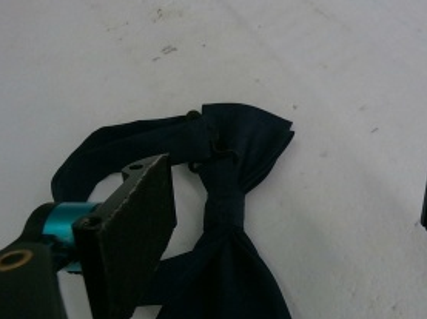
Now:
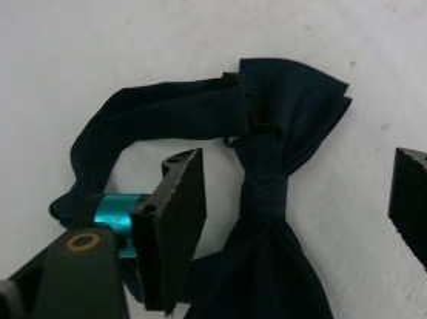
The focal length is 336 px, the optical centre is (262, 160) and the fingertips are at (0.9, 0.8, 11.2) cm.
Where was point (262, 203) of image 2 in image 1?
[223, 214]
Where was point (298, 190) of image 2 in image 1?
[254, 208]
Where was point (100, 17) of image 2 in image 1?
[81, 75]
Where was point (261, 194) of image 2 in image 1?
[221, 207]
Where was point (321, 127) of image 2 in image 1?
[271, 152]
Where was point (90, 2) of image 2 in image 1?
[72, 63]
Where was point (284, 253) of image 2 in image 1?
[243, 256]
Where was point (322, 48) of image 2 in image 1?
[270, 96]
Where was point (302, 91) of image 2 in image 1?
[255, 127]
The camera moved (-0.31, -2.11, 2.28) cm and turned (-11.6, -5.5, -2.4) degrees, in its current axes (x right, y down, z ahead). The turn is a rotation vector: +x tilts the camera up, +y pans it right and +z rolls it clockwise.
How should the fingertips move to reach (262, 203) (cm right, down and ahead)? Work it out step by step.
Same point in image 1: (223, 214)
Lens distortion: small
Corrected for the turn = (223, 214) rotated by (11.6, 5.5, 2.4) degrees = (255, 144)
Disparity in y = 144 - 203 = -59 px
Pixels from centre = 144 - 160 = -16 px
Depth = (focal length · move down - pixels from centre · move ahead) / disparity = (336 · (-2.11) - (-16) · 2.28) / (-59) = (-708.96 - (-36.48)) / (-59) = -672.48 / (-59) = 11.4 cm
Right of the camera = (x - centre x) · depth / focal length = (262 - 262) · 11.4 / 336 = 0.0 cm
Down from the camera = (y - centre y) · depth / focal length = (203 - 160) · 11.4 / 336 = 1.5 cm
Offset = (right, down, depth) - fingertips = (0.0, 1.5, 11.4) - (0.9, 0.8, 11.2) = (-0.9, 0.7, 0.2) cm
Would the fingertips close on that exact spot? yes
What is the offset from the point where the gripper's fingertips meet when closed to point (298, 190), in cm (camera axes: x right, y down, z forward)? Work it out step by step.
Same point in image 1: (254, 208)
Lens distortion: small
Corrected for the turn = (254, 208) rotated by (11.6, 5.5, 2.4) degrees = (286, 140)
Disparity in y = 140 - 190 = -50 px
Pixels from centre = 140 - 160 = -20 px
Depth = (focal length · move down - pixels from centre · move ahead) / disparity = (336 · (-2.11) - (-20) · 2.28) / (-50) = (-708.96 - (-45.6)) / (-50) = -663.36 / (-50) = 13.3 cm
Right of the camera = (x - centre x) · depth / focal length = (298 - 262) · 13.3 / 336 = 1.4 cm
Down from the camera = (y - centre y) · depth / focal length = (190 - 160) · 13.3 / 336 = 1.2 cm
Offset = (right, down, depth) - fingertips = (1.4, 1.2, 13.3) - (0.9, 0.8, 11.2) = (0.5, 0.4, 2.1) cm
Would the fingertips close on that exact spot? no
